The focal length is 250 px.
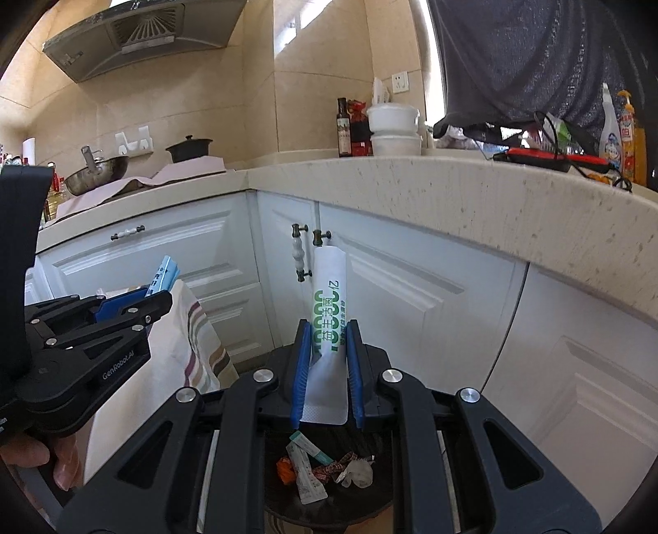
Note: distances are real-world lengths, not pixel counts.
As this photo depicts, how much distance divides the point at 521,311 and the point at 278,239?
58.4 cm

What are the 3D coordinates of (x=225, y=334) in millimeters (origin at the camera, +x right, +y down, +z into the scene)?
(-378, 253, 845)

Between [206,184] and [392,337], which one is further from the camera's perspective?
[206,184]

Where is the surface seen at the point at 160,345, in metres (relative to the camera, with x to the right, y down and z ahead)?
(-0.210, 0.100, 0.253)

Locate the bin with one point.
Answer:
[284,505]

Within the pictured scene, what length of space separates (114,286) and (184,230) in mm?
304

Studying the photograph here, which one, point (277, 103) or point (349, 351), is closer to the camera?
point (349, 351)

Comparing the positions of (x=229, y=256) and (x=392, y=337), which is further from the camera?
(x=229, y=256)

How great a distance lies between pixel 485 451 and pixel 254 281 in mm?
857

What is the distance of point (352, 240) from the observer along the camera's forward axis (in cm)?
36.4

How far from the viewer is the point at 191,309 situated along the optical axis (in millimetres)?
427

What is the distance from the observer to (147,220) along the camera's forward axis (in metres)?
0.589

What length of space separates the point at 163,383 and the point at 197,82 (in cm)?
134.2

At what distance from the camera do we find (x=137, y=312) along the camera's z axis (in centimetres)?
11.8

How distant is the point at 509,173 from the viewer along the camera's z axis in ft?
0.401

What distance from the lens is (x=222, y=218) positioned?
2.353ft

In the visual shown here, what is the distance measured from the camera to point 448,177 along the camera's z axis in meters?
0.166

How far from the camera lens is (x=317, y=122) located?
0.826 meters
